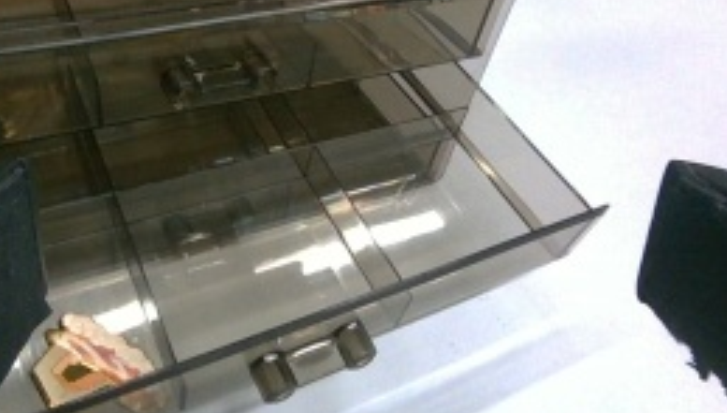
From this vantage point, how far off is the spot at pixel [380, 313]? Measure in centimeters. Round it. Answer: 18 centimeters
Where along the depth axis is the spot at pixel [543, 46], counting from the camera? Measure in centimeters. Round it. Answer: 41 centimeters
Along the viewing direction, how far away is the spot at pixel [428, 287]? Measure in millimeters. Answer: 187 millimeters
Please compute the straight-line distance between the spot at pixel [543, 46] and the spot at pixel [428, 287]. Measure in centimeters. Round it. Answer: 28 centimeters
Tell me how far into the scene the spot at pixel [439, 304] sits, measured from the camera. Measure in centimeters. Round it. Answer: 21 centimeters
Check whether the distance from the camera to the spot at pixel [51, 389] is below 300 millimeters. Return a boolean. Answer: True
